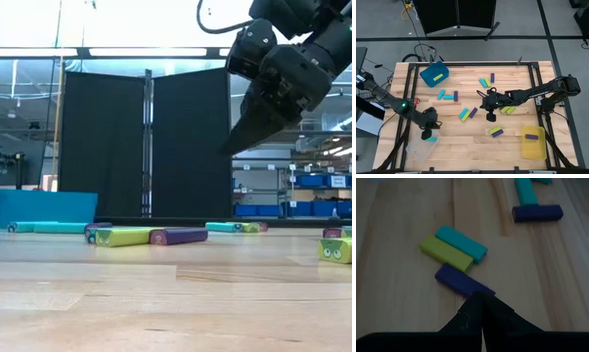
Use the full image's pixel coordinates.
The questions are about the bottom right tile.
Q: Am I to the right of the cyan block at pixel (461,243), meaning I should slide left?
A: yes
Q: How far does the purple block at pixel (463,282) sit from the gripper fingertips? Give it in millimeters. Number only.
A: 98
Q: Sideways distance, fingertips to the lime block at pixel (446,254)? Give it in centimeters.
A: 3.7 left
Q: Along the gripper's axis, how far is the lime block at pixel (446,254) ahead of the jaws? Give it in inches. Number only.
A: 4.7
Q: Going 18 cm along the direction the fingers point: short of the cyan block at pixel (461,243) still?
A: no
